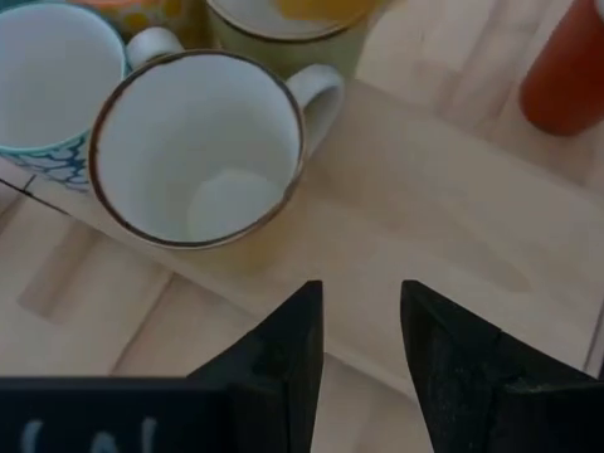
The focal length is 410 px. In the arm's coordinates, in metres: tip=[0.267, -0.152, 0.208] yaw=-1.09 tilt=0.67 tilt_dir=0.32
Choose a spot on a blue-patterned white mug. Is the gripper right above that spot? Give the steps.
Blue-patterned white mug: pixel (38, 64)
Going straight down, the gripper lands at: (310, 343)
Offset right in the image: about -0.162 m
Offset up in the image: about 0.142 m
Image right, in the arm's axes = (cos(yaw), sin(yaw)) = (cos(-1.09), sin(-1.09)) = (0.462, -0.887)
Image up, in the arm's axes = (-sin(yaw), cos(yaw)) = (0.887, 0.462)
Move = offset right * image right + offset up * image up = -0.162 * (0.462, -0.887) + 0.142 * (0.887, 0.462) = (0.051, 0.209) m
Target = tip + move = (0.267, -0.152) + (0.051, 0.209) = (0.318, 0.057) m
Distance to move = sqrt(0.051^2 + 0.209^2) = 0.215 m
Lined up (within 0.02 m)? 0.215 >= 0.02, so no
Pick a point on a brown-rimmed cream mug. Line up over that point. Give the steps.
Brown-rimmed cream mug: pixel (210, 130)
Going straight down, the gripper lands at: (310, 343)
Offset right in the image: about -0.065 m
Offset up in the image: about 0.108 m
Image right, in the arm's axes = (cos(yaw), sin(yaw)) = (cos(-1.09), sin(-1.09)) = (0.462, -0.887)
Image up, in the arm's axes = (-sin(yaw), cos(yaw)) = (0.887, 0.462)
Move = offset right * image right + offset up * image up = -0.065 * (0.462, -0.887) + 0.108 * (0.887, 0.462) = (0.066, 0.108) m
Target = tip + move = (0.267, -0.152) + (0.066, 0.108) = (0.333, -0.044) m
Distance to move = sqrt(0.066^2 + 0.108^2) = 0.127 m
Lined up to begin with (within 0.02 m)? 0.127 >= 0.02, so no
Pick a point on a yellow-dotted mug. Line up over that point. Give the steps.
Yellow-dotted mug: pixel (135, 20)
Going straight down, the gripper lands at: (310, 343)
Offset right in the image: about -0.104 m
Offset up in the image: about 0.156 m
Image right, in the arm's axes = (cos(yaw), sin(yaw)) = (cos(-1.09), sin(-1.09)) = (0.462, -0.887)
Image up, in the arm's axes = (-sin(yaw), cos(yaw)) = (0.887, 0.462)
Move = offset right * image right + offset up * image up = -0.104 * (0.462, -0.887) + 0.156 * (0.887, 0.462) = (0.090, 0.164) m
Target = tip + move = (0.267, -0.152) + (0.090, 0.164) = (0.357, 0.012) m
Distance to move = sqrt(0.090^2 + 0.164^2) = 0.187 m
Lined up to begin with (within 0.02 m)? 0.187 >= 0.02, so no
